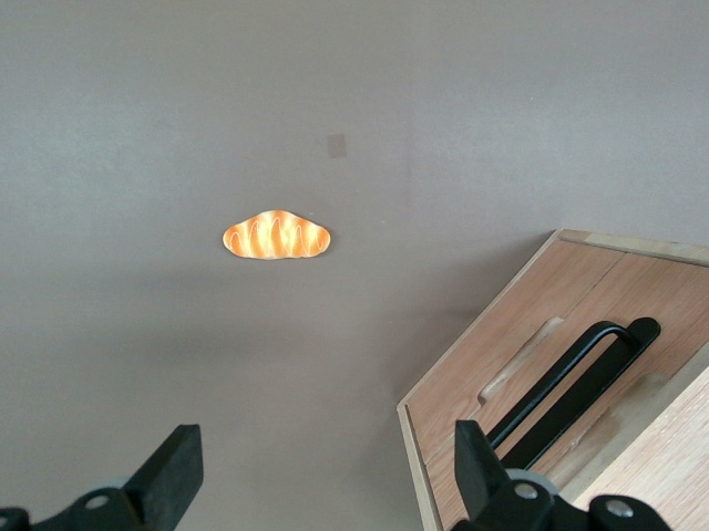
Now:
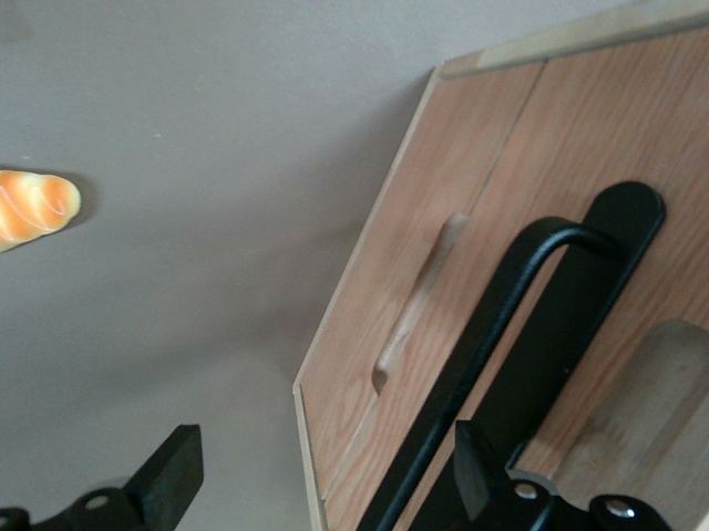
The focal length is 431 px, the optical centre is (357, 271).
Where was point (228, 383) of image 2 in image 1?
[358, 387]
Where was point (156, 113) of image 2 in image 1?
[388, 210]
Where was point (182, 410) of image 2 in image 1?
[322, 395]
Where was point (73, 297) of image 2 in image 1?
[295, 297]
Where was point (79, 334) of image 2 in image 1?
[287, 321]
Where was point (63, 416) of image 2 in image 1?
[252, 370]
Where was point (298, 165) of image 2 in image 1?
[455, 262]
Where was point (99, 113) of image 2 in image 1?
[358, 202]
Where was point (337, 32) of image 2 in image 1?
[503, 196]
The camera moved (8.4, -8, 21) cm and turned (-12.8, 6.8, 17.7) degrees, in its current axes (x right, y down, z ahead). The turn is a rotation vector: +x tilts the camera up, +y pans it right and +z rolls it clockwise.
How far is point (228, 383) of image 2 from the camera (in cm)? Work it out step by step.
Same point in image 1: (358, 387)
Lens distortion: small
Corrected for the turn = (358, 387) rotated by (12.8, -6.8, -17.7) degrees = (328, 292)
Disparity in x = 328 - 228 = 100 px
Pixels from centre = 328 - 357 = -29 px
Depth = (focal length * move right - pixels from centre * move ahead) / disparity = (431 * 8.4 - (-29) * 21) / 100 = (3620.4 - (-609)) / 100 = 4229.4 / 100 = 42.3 cm
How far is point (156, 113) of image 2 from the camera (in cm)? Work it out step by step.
Same point in image 1: (388, 210)
Lens distortion: small
Corrected for the turn = (388, 210) rotated by (12.8, -6.8, -17.7) degrees = (301, 109)
Disparity in x = 301 - 156 = 145 px
Pixels from centre = 301 - 357 = -56 px
Depth = (focal length * move right - pixels from centre * move ahead) / disparity = (431 * 8.4 - (-56) * 21) / 145 = (3620.4 - (-1176)) / 145 = 4796.4 / 145 = 33.1 cm
